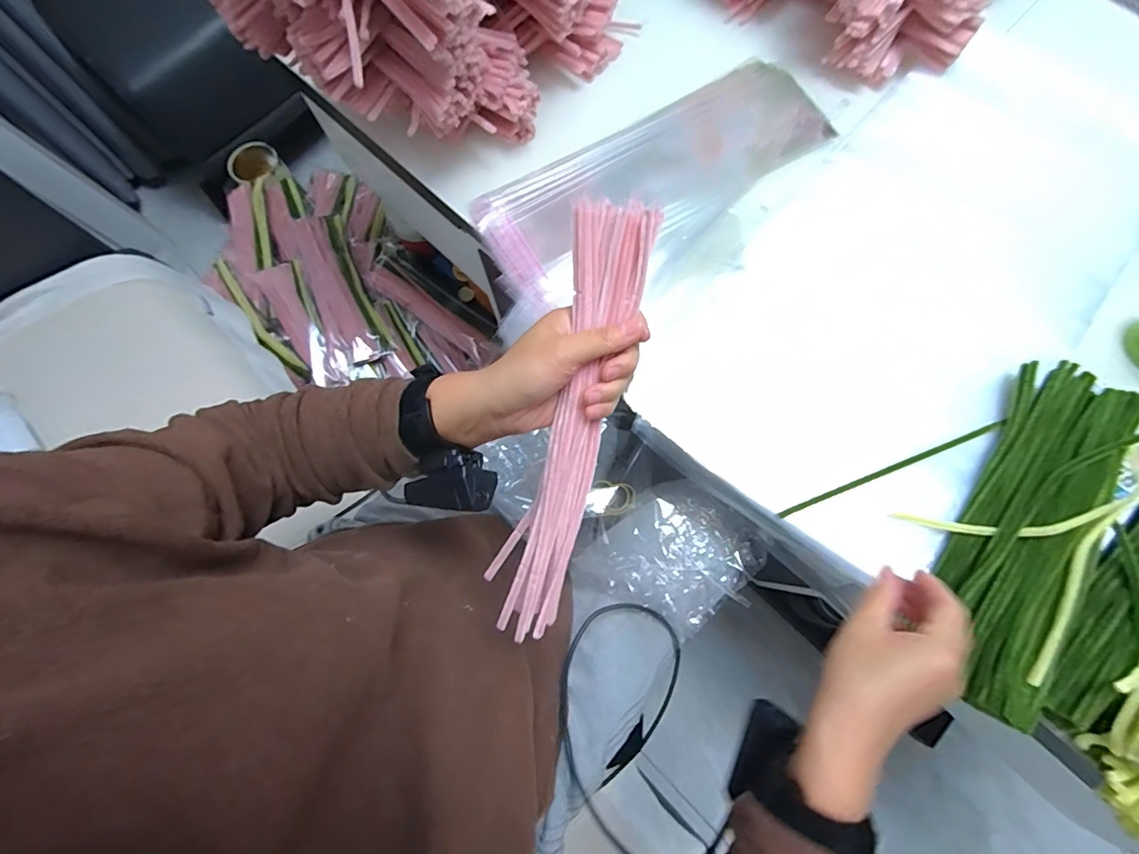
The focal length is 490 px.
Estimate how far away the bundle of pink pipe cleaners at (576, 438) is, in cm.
33.6
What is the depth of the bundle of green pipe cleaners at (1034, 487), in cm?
41.8
